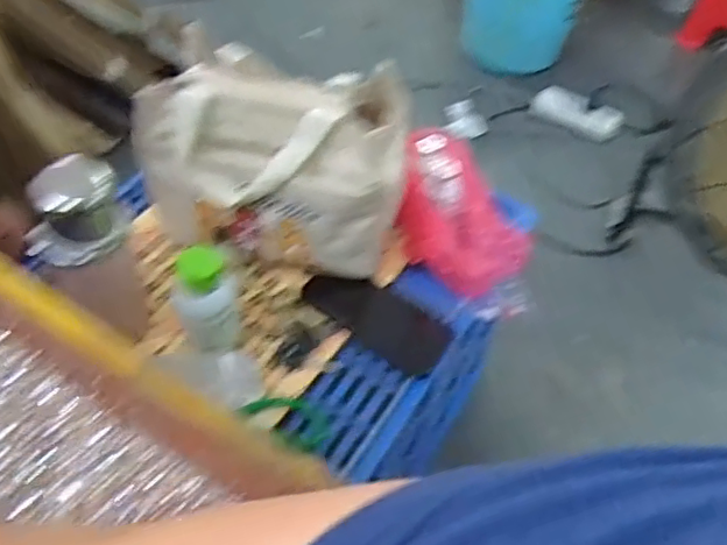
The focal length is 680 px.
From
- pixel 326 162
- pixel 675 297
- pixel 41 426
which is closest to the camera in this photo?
pixel 41 426

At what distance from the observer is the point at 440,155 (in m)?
0.79

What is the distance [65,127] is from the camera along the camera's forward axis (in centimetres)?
127.0

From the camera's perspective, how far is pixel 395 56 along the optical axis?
7.119 feet

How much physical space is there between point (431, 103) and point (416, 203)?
0.91 metres

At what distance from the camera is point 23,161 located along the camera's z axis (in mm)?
1207

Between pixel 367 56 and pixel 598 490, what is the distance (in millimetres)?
2133

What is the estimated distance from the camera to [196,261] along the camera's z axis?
668mm

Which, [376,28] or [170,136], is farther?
[376,28]

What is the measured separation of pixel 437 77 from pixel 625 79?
1.880 feet

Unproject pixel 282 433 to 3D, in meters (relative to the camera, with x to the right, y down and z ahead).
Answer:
(-0.078, 0.155, 0.657)

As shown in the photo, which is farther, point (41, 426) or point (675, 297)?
point (675, 297)

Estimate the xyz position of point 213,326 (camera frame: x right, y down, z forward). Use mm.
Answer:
(-145, 53, 663)

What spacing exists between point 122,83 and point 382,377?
943mm

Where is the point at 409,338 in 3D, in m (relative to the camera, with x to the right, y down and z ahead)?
(0.063, 0.089, 0.926)

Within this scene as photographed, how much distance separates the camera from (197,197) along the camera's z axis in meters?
0.71

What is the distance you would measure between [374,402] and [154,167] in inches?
13.22

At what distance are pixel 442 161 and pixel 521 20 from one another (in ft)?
3.31

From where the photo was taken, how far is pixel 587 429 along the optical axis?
1.17 metres

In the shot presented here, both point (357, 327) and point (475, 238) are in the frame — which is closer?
point (475, 238)

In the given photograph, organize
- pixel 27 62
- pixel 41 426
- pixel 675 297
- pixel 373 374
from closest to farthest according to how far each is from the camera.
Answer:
pixel 41 426
pixel 373 374
pixel 27 62
pixel 675 297

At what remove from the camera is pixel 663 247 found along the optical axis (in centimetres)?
136.6

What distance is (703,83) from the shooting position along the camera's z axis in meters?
1.23
